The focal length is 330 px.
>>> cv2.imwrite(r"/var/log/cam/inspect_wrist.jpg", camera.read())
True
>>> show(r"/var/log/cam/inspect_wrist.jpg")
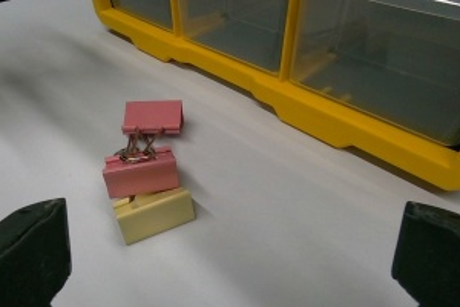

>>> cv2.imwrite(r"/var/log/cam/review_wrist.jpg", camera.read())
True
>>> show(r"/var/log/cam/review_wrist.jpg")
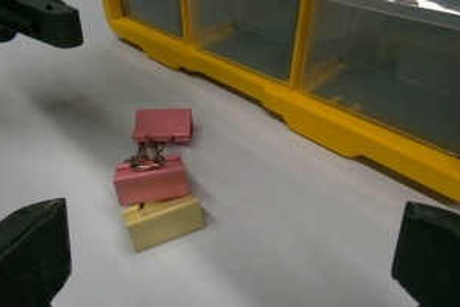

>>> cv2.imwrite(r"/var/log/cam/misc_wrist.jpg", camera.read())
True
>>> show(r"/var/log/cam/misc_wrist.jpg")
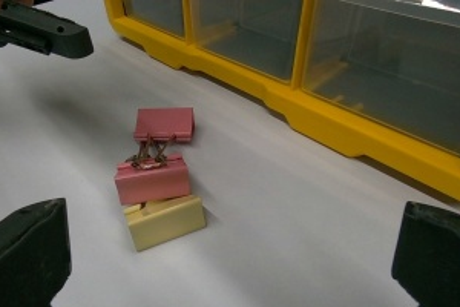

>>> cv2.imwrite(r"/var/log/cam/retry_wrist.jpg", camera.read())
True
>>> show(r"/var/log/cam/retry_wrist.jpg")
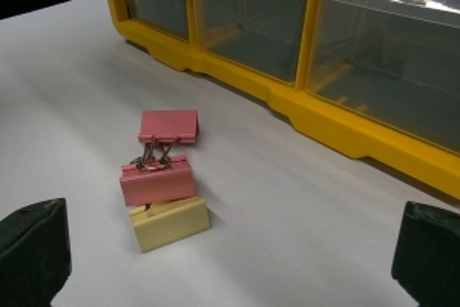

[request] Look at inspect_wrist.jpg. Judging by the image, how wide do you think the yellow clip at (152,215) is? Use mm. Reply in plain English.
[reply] That'd be about 22 mm.
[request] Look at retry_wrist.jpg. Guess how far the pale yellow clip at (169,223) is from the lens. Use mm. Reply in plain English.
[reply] Maybe 182 mm.
